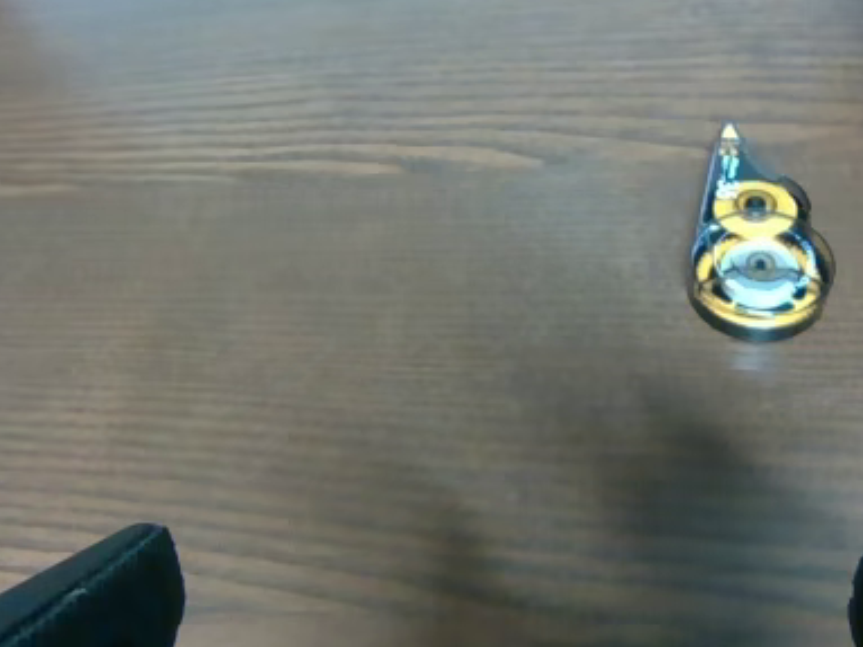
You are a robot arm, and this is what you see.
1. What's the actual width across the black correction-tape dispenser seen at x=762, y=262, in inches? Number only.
1.8
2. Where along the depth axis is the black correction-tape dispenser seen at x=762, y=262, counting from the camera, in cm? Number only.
24.5
